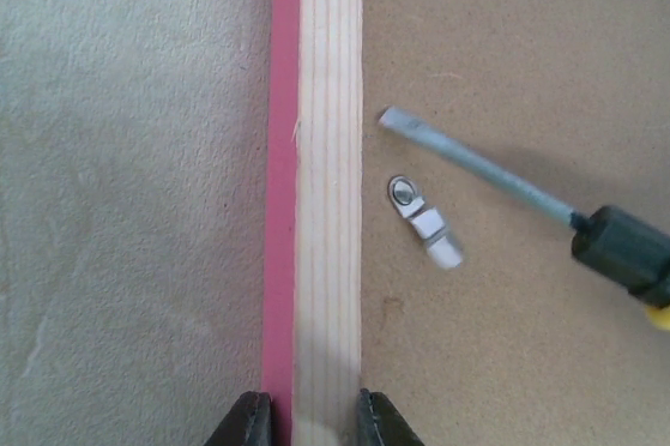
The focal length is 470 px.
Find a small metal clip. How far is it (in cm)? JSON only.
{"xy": [428, 222], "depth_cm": 10.6}
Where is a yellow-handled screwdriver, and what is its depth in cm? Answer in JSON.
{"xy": [644, 259], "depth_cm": 8.9}
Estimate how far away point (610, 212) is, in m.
0.091
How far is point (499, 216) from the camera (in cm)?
11.6
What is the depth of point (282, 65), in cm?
9.8
